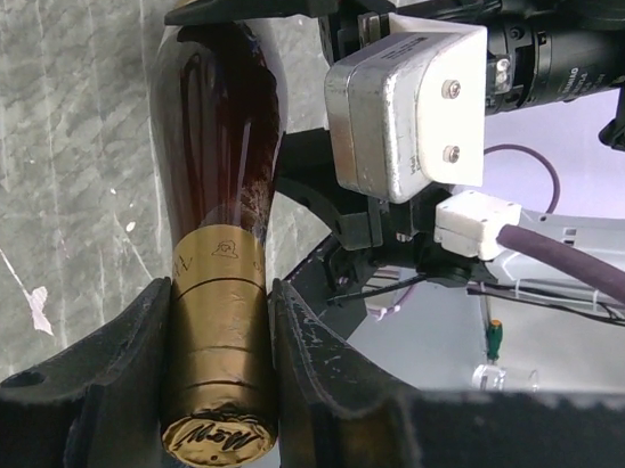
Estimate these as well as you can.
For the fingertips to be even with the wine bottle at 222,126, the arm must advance 6.4 cm.
